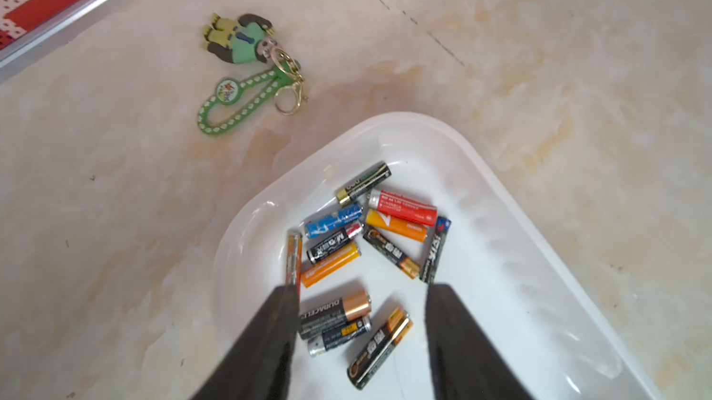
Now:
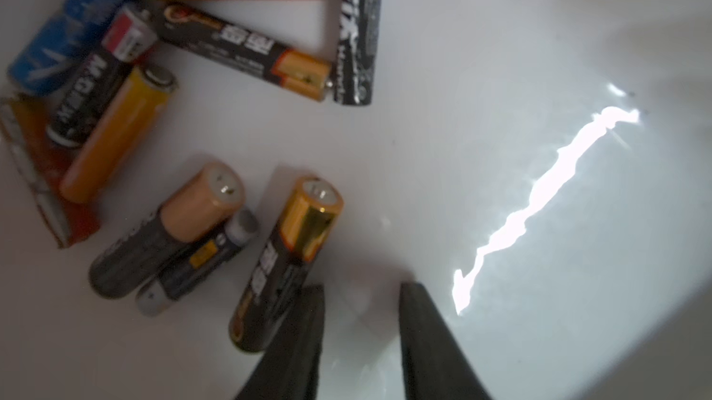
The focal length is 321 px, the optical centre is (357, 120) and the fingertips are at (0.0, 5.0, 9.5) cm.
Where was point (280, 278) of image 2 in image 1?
[383, 347]
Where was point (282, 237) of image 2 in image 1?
[388, 328]
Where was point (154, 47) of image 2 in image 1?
[361, 239]
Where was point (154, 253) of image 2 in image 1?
[332, 320]
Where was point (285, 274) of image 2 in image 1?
[385, 346]
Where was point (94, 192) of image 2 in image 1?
[315, 286]
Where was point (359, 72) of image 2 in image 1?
[432, 271]
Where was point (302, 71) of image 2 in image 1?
[410, 267]
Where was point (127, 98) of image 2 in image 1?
[344, 252]
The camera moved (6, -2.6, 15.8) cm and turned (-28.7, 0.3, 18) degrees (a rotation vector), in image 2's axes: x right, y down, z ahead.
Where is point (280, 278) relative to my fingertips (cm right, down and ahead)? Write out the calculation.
In image 1: (383, 347)
Lens distortion: small
With the camera's turn undone = (383, 347) rotated by (28.7, -0.3, -18) degrees = (411, 144)
Parallax in y = 144 − 278 = -134 px
Pixels from centre = 144 − 120 = 24 px
Depth = (focal length × move down − pixels from centre × move ahead) / parallax = (321 × (-2.6) − 24 × 15.8) / (-134) = (-834.6 − 379.2) / (-134) = -1213.8 / (-134) = 9.1 cm
Right of the camera ≈ -2.2 cm
Down from the camera ≈ 4.2 cm
From the fingertips = (right, down, depth) − fingertips = (-2.2, 4.2, 9.1) − (0.0, 5.0, 9.5) = (-2.2, -0.8, -0.4) cm
Would the fingertips close on that exact spot? maybe
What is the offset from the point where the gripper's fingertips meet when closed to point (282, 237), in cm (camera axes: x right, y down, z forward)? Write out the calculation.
In image 1: (388, 328)
Lens distortion: small
With the camera's turn undone = (388, 328) rotated by (28.7, -0.3, -18) degrees = (412, 130)
Parallax in x = 412 − 282 = 130 px
Pixels from centre = 412 − 357 = 55 px
Depth = (focal length × move right − pixels from centre × move ahead) / parallax = (321 × 6 − 55 × 15.8) / 130 = (1926 − 869) / 130 = 1057 / 130 = 8.1 cm
Right of the camera ≈ -1.9 cm
Down from the camera ≈ 2.8 cm
From the fingertips = (right, down, depth) − fingertips = (-1.9, 2.8, 8.1) − (0.0, 5.0, 9.5) = (-1.9, -2.2, -1.4) cm
Would the fingertips close on that exact spot? no
